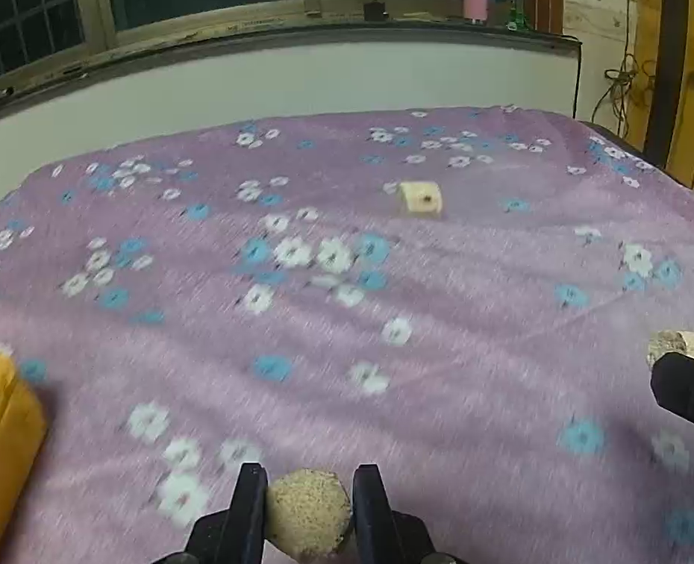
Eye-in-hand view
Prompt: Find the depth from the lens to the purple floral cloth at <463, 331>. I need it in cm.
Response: 24.1

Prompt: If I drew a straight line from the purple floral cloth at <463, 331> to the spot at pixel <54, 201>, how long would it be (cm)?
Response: 44.5

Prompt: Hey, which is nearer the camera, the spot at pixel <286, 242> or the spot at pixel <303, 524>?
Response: spot at pixel <303, 524>

